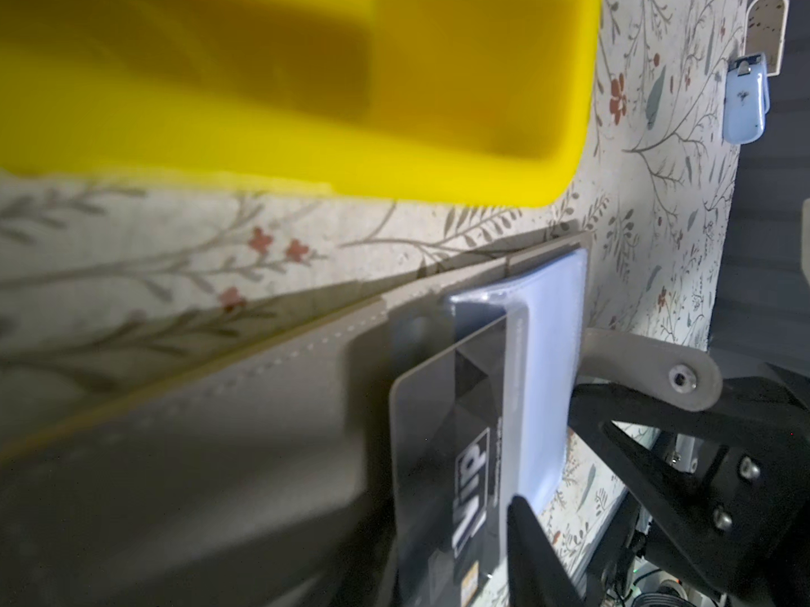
Question: What's the distance between the gripper's fingertips and the card holder at x=239, y=433?
Answer: 2.2 inches

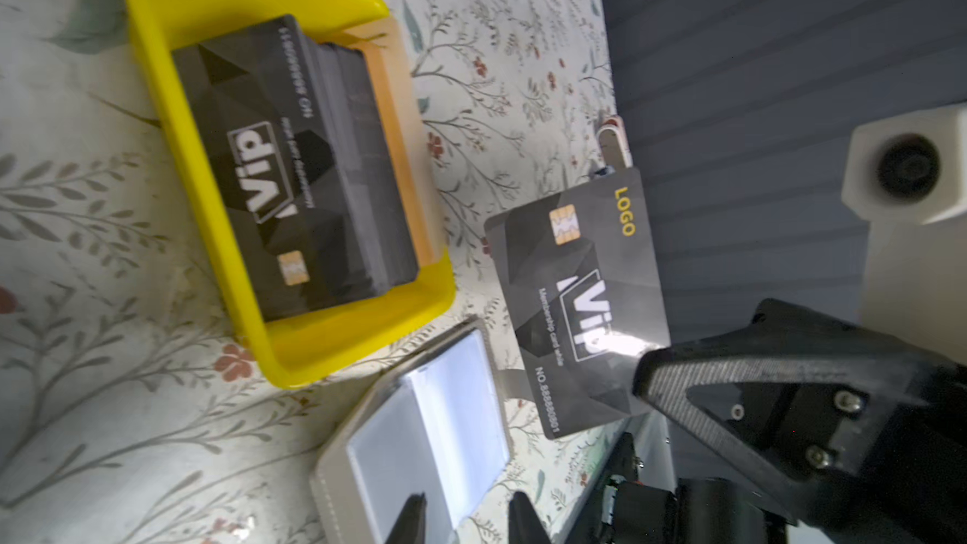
Question: What's the distance between the gripper's fingertips and the black VIP card at x=576, y=300?
Answer: 3.0 inches

